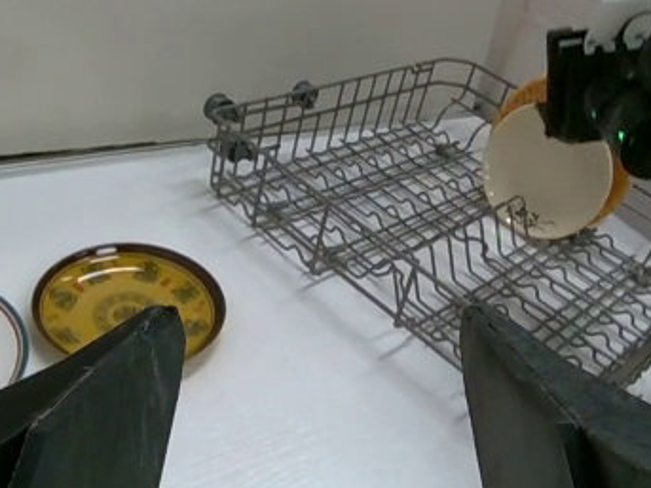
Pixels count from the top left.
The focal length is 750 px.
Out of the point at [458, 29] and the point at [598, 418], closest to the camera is the point at [598, 418].
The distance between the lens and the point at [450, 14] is 998mm.
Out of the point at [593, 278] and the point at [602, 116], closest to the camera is the point at [602, 116].
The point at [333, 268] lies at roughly 712mm from the camera.
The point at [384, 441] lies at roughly 563mm from the camera.
